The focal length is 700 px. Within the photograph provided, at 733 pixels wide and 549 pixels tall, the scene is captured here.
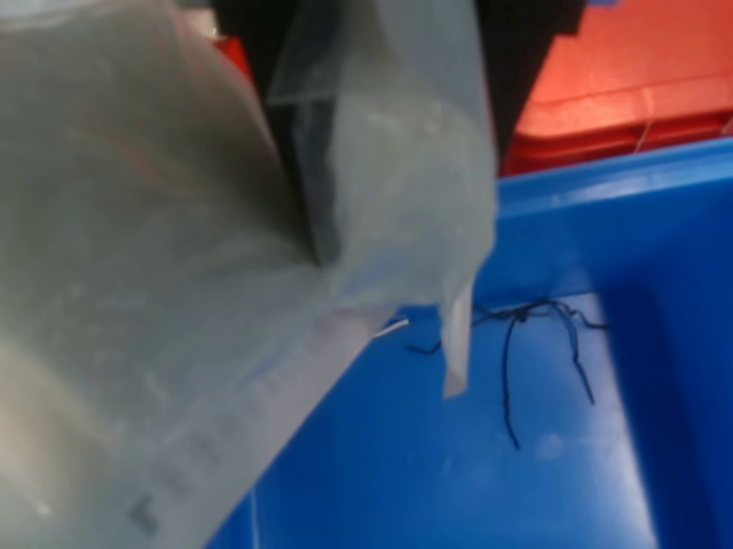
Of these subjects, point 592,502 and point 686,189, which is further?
point 592,502

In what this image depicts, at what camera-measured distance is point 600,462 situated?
0.983 feet

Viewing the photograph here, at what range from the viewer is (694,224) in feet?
0.798

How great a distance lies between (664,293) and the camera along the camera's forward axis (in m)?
0.302

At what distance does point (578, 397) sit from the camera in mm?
309

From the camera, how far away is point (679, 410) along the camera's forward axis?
301mm

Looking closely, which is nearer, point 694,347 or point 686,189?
point 686,189

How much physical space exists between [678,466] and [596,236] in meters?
0.116

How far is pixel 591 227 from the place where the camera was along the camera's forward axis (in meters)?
0.237

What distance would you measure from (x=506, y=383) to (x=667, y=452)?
2.79 inches

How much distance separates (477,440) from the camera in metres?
0.309

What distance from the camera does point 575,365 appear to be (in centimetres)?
31.3

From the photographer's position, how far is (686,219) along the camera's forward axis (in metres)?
0.239

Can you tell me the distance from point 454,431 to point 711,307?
119 mm

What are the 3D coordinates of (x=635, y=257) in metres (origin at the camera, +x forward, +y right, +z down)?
(0.279, 0.106, -0.004)

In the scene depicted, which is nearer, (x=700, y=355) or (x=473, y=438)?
(x=700, y=355)

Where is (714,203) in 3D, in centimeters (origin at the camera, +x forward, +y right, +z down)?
(22.6, 11.1, -2.1)

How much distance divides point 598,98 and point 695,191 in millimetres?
66

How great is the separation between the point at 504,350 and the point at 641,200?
11.9cm

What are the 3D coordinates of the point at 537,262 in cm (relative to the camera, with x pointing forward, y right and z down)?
(27.0, 6.6, -0.2)

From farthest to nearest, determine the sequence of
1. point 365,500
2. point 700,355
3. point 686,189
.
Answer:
point 365,500
point 700,355
point 686,189

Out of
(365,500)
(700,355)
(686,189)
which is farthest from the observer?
(365,500)
